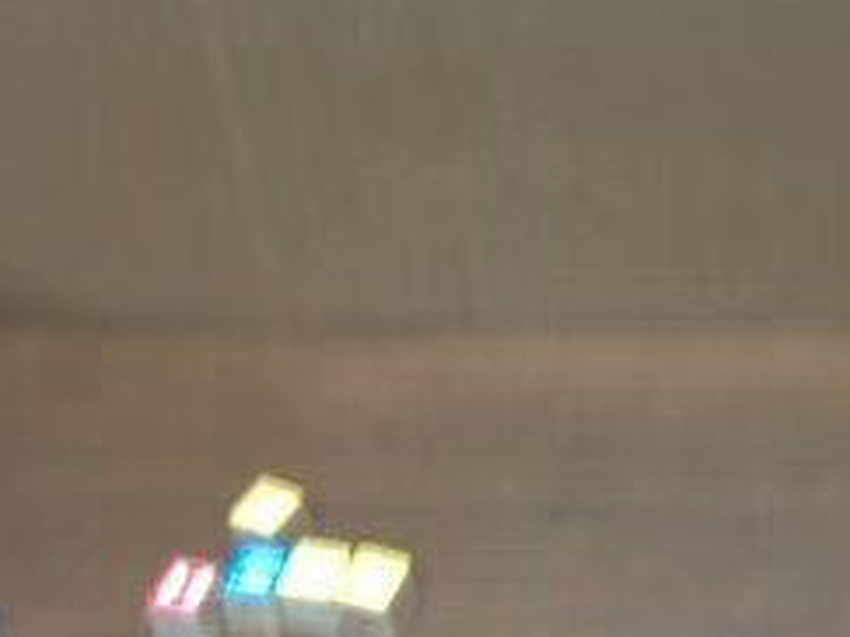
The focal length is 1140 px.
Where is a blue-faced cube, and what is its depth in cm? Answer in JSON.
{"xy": [257, 561], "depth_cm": 58.1}
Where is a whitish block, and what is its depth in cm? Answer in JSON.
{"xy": [180, 610], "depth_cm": 56.1}
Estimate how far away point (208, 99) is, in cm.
71.2
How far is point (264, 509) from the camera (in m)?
0.612
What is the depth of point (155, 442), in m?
0.714
